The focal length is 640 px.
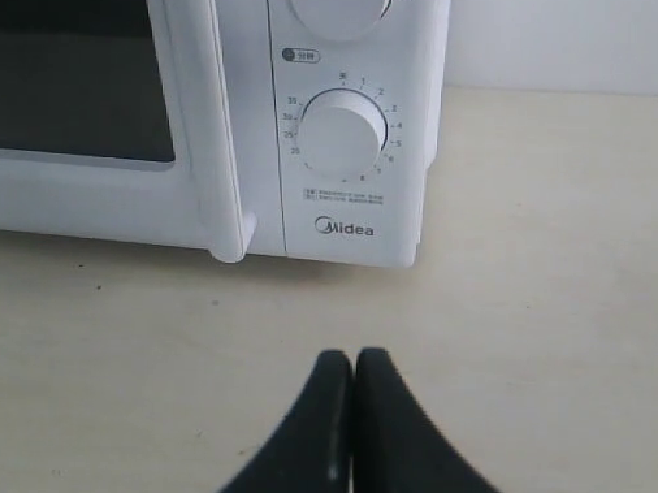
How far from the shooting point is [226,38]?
0.32m

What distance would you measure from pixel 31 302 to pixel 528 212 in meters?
0.34

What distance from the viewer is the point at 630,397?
328mm

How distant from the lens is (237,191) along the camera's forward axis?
0.35 meters

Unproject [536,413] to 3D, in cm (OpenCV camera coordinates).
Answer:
(10.4, 8.3, 32.2)

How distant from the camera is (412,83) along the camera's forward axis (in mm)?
318

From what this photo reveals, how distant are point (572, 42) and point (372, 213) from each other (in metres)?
0.36

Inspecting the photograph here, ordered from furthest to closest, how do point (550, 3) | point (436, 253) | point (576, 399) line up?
point (550, 3) > point (436, 253) > point (576, 399)

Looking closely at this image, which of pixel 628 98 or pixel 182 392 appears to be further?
pixel 628 98

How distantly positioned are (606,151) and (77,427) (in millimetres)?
449

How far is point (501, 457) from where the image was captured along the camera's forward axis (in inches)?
11.96

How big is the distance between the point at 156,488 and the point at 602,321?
257 mm

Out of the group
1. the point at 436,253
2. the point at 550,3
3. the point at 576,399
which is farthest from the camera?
the point at 550,3

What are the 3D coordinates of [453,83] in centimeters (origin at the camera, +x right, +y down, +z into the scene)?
(12.9, -16.9, 65.6)

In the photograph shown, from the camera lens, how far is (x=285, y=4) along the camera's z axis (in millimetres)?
302

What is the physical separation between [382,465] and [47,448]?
286 mm

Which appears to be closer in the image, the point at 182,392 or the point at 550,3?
the point at 182,392

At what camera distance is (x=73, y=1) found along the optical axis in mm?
316

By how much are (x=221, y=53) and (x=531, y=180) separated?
0.29 m

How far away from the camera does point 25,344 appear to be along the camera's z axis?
0.38 metres

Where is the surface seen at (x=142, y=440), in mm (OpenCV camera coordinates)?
(-90, 93, 321)

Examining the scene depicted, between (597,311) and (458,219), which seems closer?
(597,311)

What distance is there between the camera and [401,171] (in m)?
0.35
